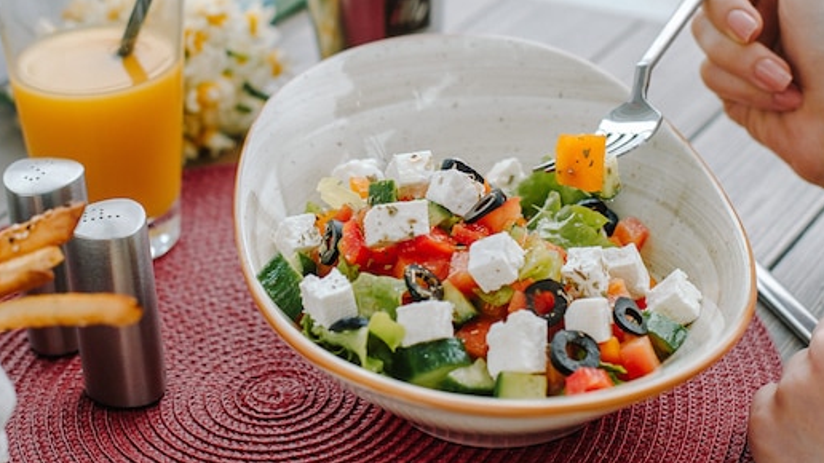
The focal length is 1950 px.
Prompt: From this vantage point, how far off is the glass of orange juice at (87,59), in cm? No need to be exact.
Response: The glass of orange juice at (87,59) sits about 87 cm away.

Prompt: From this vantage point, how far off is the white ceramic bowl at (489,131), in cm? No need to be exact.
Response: The white ceramic bowl at (489,131) sits about 86 cm away.

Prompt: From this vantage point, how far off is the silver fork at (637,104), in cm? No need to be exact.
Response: The silver fork at (637,104) sits about 83 cm away.

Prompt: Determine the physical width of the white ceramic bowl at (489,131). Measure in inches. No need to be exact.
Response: My estimate is 9 in.

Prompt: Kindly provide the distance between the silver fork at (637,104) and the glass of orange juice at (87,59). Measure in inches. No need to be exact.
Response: Approximately 10 in.

